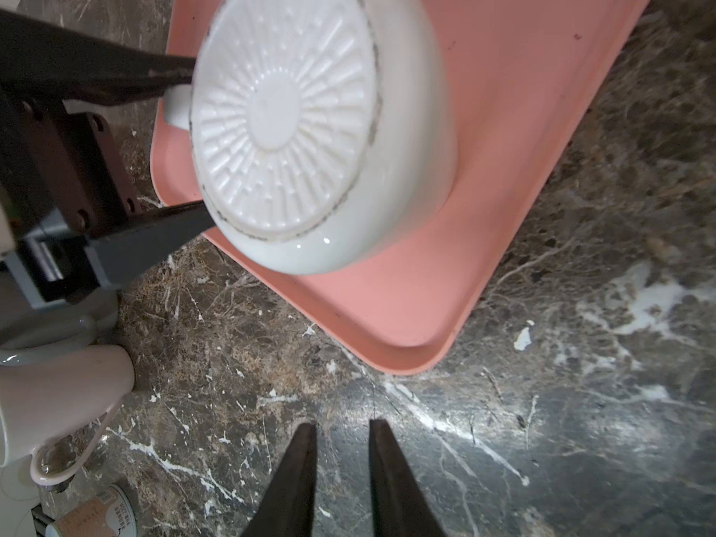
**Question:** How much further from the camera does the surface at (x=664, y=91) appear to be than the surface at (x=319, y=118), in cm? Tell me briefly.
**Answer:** Something like 3.6cm.

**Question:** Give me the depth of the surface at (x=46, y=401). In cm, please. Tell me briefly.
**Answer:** It's 24.7cm away.

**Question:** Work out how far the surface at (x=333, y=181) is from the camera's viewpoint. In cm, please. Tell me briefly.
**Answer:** Close to 8.1cm.

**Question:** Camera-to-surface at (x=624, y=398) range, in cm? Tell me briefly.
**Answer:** I'd say 13.2cm.

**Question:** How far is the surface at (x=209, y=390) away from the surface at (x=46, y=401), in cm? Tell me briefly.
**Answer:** 13.9cm

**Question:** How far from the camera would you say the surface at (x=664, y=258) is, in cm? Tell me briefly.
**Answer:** Roughly 12.2cm from the viewpoint.

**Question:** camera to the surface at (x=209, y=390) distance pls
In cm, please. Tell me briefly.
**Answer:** About 26.2cm.

